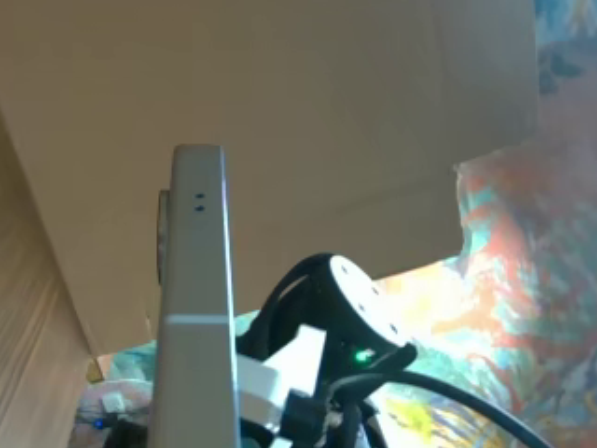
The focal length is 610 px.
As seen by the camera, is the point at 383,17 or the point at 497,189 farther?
the point at 497,189

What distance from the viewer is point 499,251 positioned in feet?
8.992

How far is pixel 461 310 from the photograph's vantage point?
2.807 meters

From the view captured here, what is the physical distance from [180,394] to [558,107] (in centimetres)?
277.0

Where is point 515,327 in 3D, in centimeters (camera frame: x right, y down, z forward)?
(95.3, 46.9, 288.4)

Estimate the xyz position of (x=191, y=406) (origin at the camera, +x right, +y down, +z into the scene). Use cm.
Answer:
(-1.3, 2.1, 6.9)

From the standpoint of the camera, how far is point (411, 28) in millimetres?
917

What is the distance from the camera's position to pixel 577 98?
2.606 metres

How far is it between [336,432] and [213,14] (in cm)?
68.5

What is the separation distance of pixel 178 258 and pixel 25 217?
838 mm

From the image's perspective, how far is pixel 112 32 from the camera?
33.19 inches

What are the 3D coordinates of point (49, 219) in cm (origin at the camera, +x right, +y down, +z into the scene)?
(-39.3, -0.9, 90.9)

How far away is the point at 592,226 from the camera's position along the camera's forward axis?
2.797m

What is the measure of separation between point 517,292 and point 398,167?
2037mm

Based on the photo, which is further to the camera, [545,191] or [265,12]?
[545,191]

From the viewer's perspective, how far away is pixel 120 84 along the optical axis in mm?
866

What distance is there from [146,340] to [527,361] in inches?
93.86

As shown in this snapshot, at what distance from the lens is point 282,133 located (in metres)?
0.933

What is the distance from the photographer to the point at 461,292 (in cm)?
277.8

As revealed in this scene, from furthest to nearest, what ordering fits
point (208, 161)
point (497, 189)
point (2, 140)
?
point (497, 189) → point (2, 140) → point (208, 161)

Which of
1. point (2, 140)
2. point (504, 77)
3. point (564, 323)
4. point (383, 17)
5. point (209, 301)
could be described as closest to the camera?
point (209, 301)

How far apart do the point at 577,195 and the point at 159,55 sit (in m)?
2.302

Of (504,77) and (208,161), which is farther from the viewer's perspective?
(504,77)
